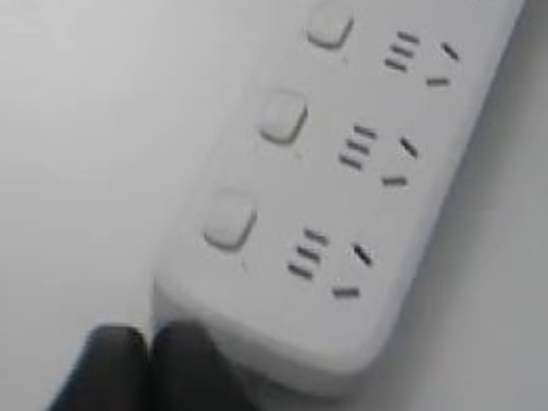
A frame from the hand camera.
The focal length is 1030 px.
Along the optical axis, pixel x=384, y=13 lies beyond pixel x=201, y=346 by 24.9 cm.
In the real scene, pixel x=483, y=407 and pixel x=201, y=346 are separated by 23.2 cm, point to point.
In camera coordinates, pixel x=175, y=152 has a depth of 35.6 cm.
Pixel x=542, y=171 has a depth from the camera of 36.9 cm.
